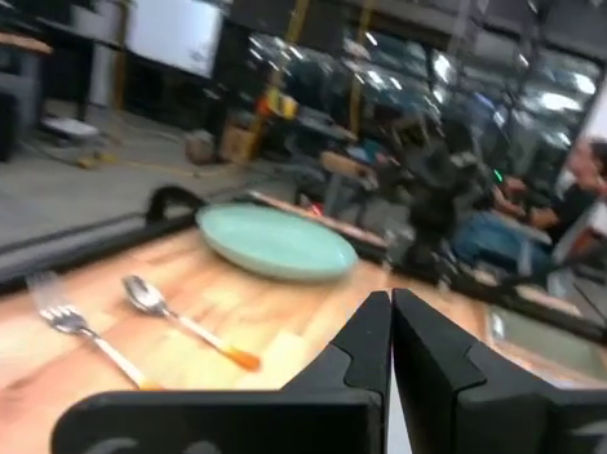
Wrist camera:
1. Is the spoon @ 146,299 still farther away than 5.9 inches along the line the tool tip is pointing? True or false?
true
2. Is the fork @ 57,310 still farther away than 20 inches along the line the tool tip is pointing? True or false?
false
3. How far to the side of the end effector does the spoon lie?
left by 8.6 inches
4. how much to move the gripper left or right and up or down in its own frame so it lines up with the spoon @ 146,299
left by 8.6 inches and down by 6.0 inches
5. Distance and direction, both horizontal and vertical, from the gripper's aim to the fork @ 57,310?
left by 11.0 inches and down by 5.5 inches
